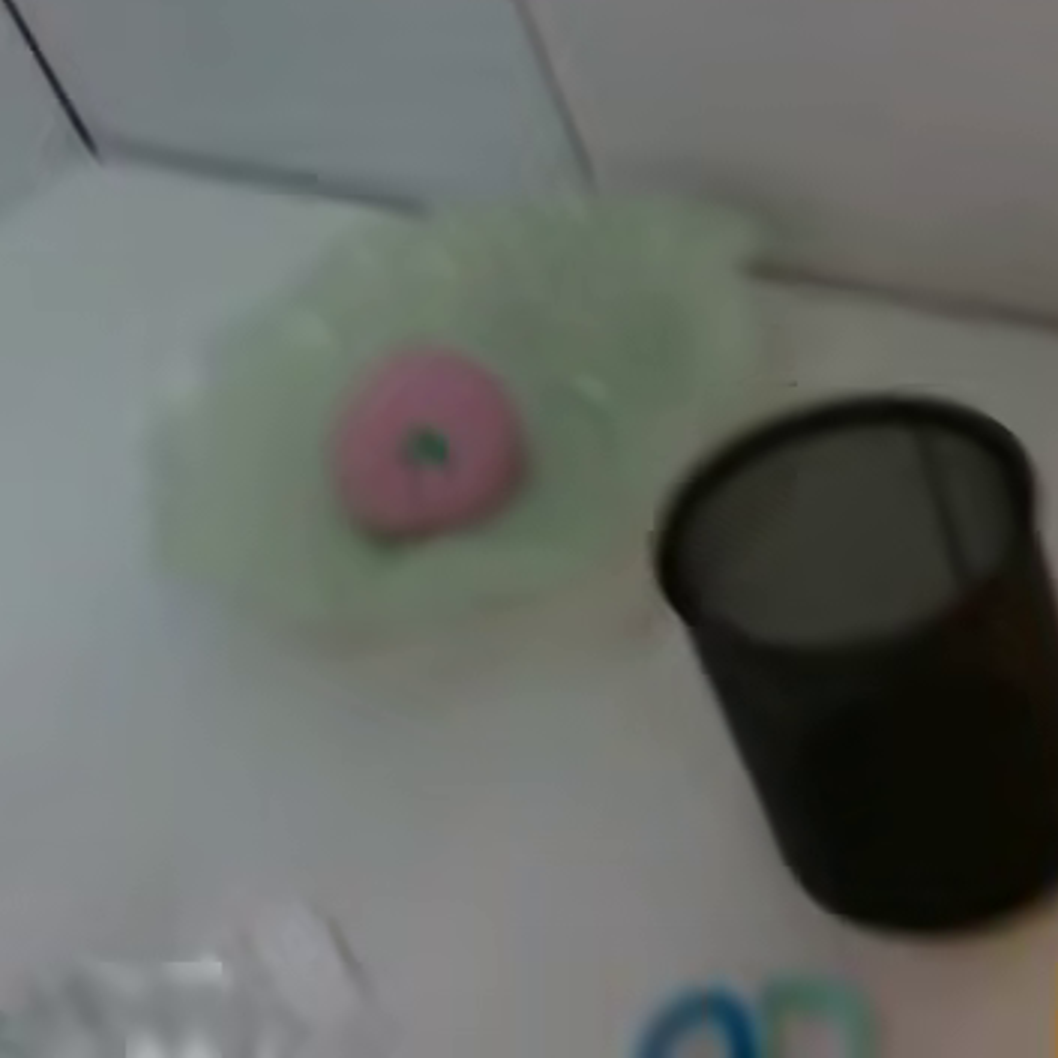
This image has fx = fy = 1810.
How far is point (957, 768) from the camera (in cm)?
39.1
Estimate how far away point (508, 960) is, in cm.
47.2
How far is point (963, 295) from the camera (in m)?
0.591
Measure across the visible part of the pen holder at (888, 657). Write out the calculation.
Physical span ≈ 12.2 cm
Opposite edges: (817, 407), (940, 929)
Apparent span = √((940 - 817)² + (929 - 407)²) = 536 px
